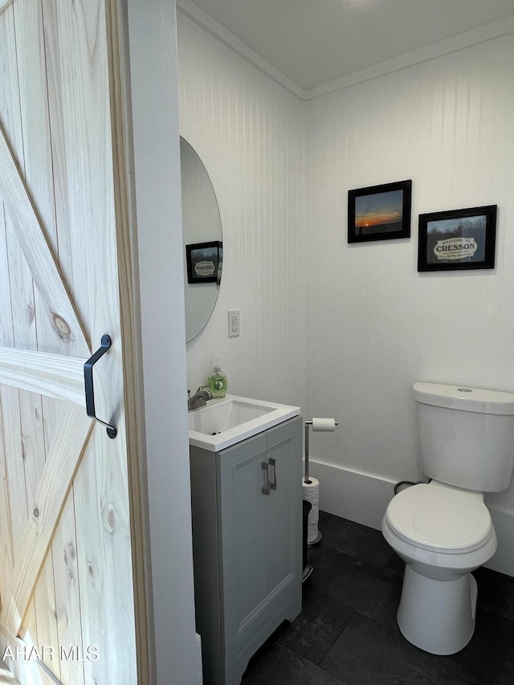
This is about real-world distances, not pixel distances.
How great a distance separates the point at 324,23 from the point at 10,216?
153 cm

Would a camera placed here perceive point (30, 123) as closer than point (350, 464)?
Yes

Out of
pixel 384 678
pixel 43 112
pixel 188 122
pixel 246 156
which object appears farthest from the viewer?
pixel 246 156

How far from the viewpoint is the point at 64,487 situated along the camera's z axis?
1096 millimetres

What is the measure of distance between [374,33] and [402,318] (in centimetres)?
132

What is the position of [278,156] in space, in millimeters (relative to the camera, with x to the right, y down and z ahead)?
(115, -1002, 2178)

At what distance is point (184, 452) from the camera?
0.99 m

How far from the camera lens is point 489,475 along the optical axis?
5.78 ft

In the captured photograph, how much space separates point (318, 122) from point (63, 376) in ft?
6.67

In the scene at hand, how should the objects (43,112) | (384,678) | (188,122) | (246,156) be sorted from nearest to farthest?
1. (43,112)
2. (384,678)
3. (188,122)
4. (246,156)

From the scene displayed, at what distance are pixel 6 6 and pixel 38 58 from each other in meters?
0.25

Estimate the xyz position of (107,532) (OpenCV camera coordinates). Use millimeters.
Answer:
(-359, 456, 966)

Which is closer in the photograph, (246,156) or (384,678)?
(384,678)

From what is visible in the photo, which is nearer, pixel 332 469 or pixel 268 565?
pixel 268 565

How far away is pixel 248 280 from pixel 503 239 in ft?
3.88

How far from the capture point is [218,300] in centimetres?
187

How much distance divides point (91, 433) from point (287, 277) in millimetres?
1564

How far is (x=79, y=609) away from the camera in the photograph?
43.2 inches

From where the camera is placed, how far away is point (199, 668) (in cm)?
110

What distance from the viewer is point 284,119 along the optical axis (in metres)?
2.20

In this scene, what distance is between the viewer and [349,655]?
4.80 feet

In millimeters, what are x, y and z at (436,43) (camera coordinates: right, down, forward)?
(835, -1389, 1875)

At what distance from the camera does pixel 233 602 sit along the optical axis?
129 cm
